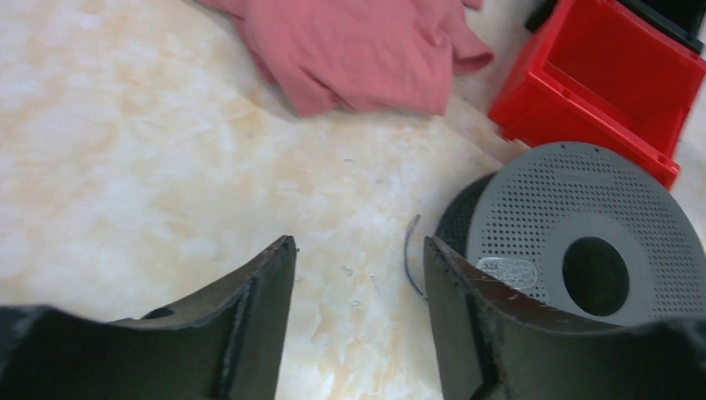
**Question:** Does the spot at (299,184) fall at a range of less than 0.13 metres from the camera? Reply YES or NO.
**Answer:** NO

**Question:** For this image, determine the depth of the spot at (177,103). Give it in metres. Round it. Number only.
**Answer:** 0.29

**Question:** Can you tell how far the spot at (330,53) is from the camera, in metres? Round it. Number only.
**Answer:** 0.27

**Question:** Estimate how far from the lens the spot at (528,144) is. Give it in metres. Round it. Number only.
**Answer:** 0.33

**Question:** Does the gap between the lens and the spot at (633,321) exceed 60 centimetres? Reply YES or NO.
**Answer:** NO

